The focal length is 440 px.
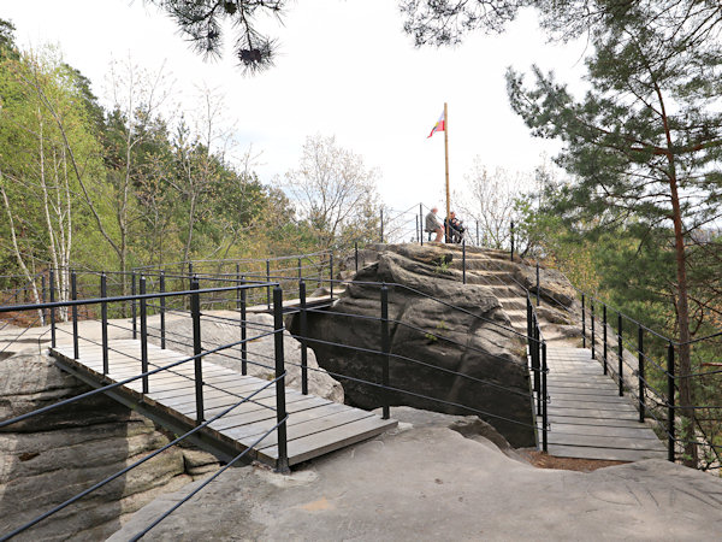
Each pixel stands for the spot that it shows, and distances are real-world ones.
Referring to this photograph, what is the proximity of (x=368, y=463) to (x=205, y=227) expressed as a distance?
63.8ft

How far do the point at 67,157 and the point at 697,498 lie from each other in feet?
48.1

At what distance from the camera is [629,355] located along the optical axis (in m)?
9.34

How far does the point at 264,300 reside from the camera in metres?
15.2

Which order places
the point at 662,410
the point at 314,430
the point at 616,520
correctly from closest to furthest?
the point at 616,520 < the point at 314,430 < the point at 662,410

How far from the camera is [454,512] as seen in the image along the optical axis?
2.24 m

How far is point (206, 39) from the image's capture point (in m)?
4.09

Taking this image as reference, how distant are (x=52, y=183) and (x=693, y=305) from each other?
15.7m

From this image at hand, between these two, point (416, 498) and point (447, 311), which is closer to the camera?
point (416, 498)

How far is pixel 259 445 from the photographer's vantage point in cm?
299

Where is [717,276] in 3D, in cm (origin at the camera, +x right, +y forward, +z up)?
(595, 726, -9)

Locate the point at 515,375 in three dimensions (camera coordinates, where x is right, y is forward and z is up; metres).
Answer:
(2.55, 7.17, -1.71)

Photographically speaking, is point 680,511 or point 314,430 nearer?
point 680,511

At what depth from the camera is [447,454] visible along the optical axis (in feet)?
9.89

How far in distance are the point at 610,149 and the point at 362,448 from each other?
7.12 meters

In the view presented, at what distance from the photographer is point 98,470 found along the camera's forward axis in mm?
5809

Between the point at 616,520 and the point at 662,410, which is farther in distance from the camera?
the point at 662,410

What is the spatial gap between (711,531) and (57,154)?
14782 mm

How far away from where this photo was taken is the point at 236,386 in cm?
446

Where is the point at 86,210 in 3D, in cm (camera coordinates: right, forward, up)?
(-899, 1423, 199)

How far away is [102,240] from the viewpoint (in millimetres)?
14227

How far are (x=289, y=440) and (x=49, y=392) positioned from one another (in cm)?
472

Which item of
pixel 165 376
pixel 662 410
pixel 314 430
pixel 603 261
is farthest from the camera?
pixel 603 261
